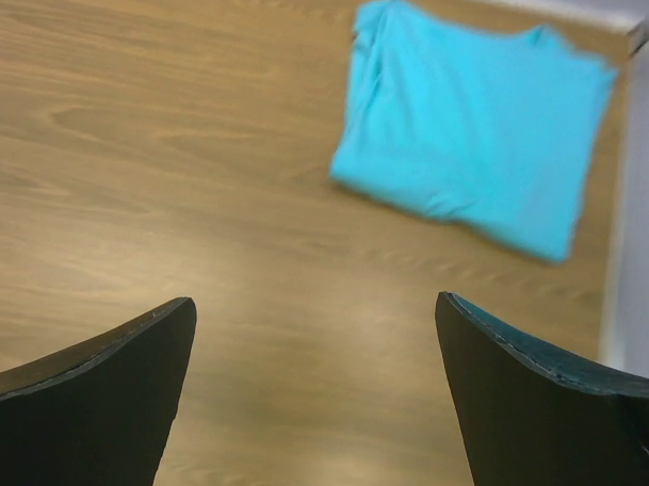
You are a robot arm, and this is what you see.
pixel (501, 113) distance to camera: 39.0 centimetres
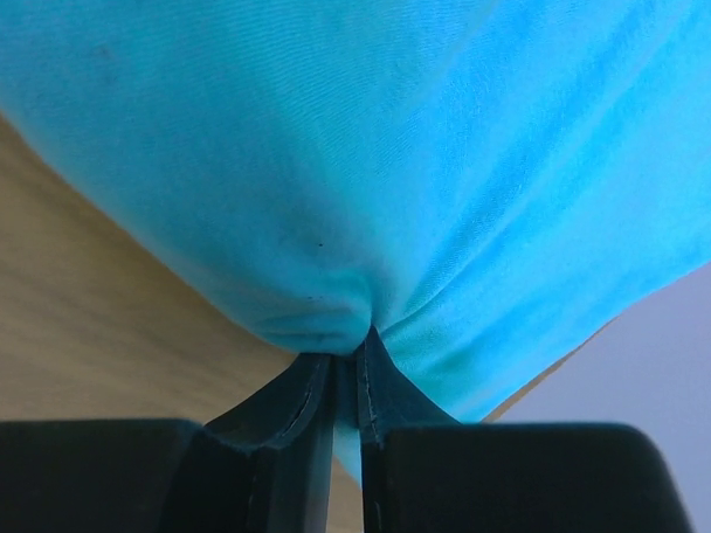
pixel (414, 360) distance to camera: 17.6 centimetres
